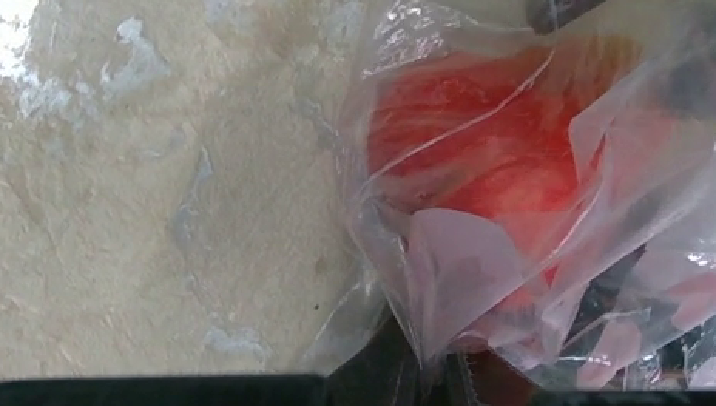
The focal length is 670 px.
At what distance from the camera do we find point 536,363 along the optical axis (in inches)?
5.52

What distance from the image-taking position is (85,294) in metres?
0.176

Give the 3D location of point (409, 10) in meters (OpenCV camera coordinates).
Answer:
(0.013, -0.049, 0.167)

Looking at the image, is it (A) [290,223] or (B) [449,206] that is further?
(A) [290,223]

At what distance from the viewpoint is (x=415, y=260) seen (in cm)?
12.2

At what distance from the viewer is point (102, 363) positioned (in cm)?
18.1

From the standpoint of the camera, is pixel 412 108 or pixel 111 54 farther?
pixel 111 54

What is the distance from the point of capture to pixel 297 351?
0.188 metres

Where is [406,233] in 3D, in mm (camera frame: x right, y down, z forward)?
(10, 6, 128)

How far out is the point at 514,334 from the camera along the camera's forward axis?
128 millimetres

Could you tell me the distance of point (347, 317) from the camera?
0.615 ft

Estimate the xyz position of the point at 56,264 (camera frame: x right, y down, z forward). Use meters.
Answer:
(-0.072, 0.014, 0.173)

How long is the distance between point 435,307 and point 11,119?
11.0 centimetres

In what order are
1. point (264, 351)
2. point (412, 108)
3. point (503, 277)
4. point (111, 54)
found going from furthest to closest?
point (264, 351) → point (111, 54) → point (412, 108) → point (503, 277)

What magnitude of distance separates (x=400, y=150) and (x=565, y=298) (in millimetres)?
45

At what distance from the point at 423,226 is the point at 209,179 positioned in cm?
7.0

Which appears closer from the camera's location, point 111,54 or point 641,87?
point 641,87

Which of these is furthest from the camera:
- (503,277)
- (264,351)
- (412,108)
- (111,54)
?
(264,351)

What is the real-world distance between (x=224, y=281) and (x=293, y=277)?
0.69 inches

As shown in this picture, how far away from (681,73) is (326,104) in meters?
0.086

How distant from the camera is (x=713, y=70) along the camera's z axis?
0.411ft

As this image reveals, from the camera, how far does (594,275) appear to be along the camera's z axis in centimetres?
13.5

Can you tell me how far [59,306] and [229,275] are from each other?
40mm
